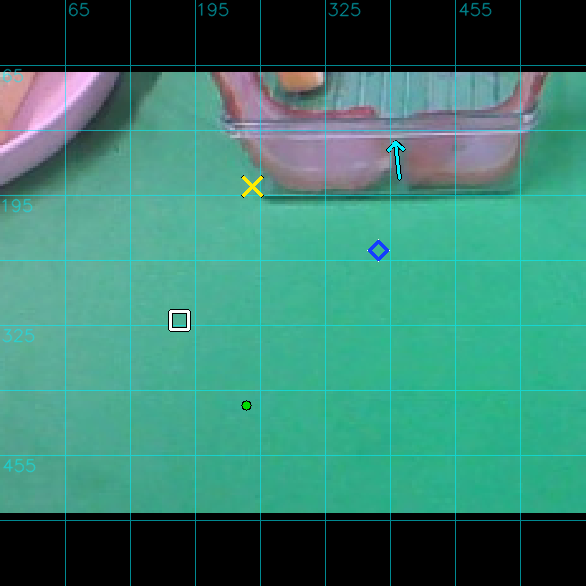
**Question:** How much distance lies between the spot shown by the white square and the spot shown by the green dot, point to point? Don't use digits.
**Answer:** five centimetres

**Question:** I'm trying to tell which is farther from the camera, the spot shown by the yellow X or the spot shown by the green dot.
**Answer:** the spot shown by the yellow X

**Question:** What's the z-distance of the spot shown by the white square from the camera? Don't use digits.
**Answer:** forty-two centimetres

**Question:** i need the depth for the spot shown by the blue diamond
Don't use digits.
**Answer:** forty-two centimetres

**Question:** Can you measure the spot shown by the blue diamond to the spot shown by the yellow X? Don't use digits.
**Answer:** seven centimetres

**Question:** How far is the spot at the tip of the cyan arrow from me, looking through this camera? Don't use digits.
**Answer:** forty centimetres

